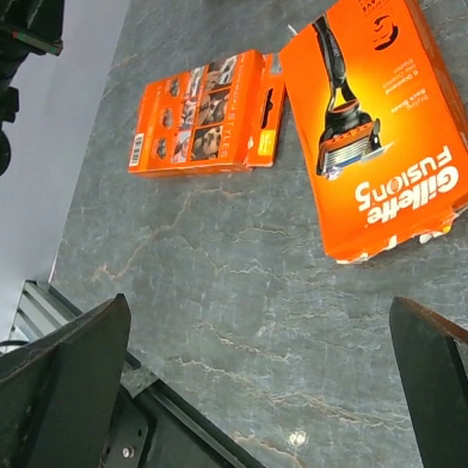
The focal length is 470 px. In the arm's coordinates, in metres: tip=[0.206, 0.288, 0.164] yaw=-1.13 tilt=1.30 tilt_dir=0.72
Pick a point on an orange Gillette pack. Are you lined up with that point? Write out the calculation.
Orange Gillette pack: pixel (395, 165)
Going straight down, the gripper lands at: (454, 344)
Offset right in the picture ≈ -0.009 m
Offset up in the picture ≈ 0.102 m
Picture right, in the arm's axes = (cos(yaw), sin(yaw)) = (cos(-1.13), sin(-1.13)) = (0.427, -0.904)
Picture up, in the arm's axes = (-sin(yaw), cos(yaw)) = (0.904, 0.427)
Move = offset right * picture right + offset up * picture up = -0.009 * (0.427, -0.904) + 0.102 * (0.904, 0.427) = (0.088, 0.052) m
New position = tip + move = (0.206, 0.288) + (0.088, 0.052) = (0.294, 0.340) m
Distance to move = sqrt(0.088^2 + 0.052^2) = 0.102 m
Lined up (within 0.02 m)? 0.102 >= 0.02, so no
